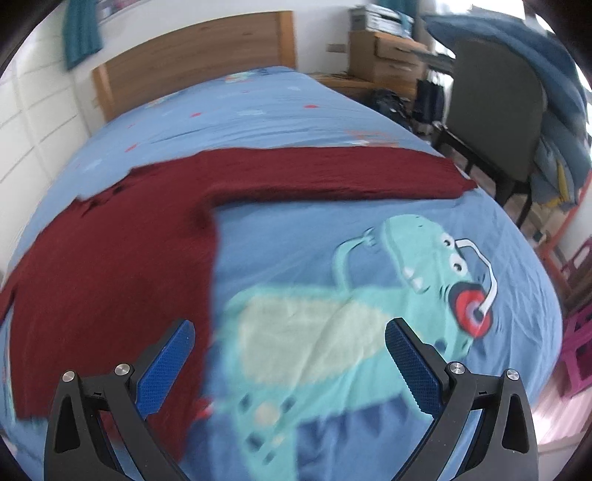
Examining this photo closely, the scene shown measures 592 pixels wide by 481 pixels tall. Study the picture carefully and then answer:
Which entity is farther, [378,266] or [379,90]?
[379,90]

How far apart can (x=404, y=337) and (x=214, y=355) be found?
0.516 feet

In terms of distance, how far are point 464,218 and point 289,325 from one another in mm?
287

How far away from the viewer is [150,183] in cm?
31.4

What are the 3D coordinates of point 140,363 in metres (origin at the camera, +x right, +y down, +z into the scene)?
(-0.056, 0.040, 0.063)

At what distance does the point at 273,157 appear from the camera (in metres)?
0.347

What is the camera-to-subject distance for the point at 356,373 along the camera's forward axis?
0.164 m

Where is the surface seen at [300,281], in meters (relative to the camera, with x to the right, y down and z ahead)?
(0.007, 0.026, 0.216)

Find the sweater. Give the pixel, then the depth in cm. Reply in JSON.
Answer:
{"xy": [122, 259], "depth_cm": 22.9}

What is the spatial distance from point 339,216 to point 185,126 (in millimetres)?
592

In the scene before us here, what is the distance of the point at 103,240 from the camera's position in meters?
0.252

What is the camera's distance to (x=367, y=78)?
1.274 m

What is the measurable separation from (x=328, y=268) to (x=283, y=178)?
0.485 ft

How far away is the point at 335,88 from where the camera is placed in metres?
1.244

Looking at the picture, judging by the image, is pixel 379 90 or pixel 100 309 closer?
pixel 100 309

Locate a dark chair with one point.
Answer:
[492,110]

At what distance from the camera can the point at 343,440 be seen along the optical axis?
13.1 cm

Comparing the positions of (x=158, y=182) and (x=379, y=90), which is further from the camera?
(x=379, y=90)

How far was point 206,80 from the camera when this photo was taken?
123.0 cm
